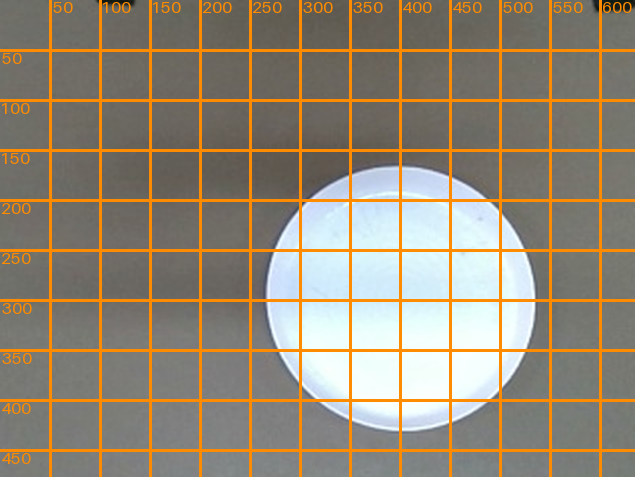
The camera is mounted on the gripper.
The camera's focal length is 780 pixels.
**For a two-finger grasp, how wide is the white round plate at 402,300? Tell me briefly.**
Maybe 186 mm.

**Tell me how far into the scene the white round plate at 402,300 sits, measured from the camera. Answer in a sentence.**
It's about 544 mm away.

